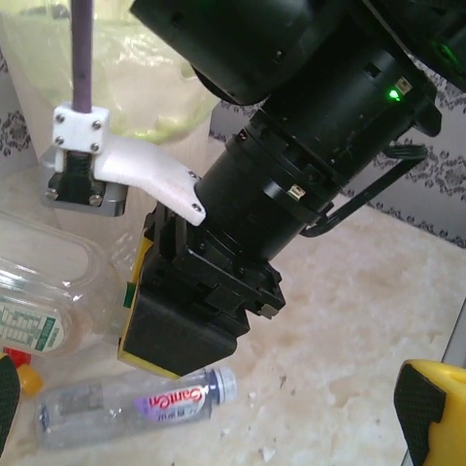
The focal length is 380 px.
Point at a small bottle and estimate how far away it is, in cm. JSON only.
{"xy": [132, 403], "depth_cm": 37.2}
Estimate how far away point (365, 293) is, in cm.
51.4
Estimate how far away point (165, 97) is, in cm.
39.1
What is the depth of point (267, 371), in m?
0.419
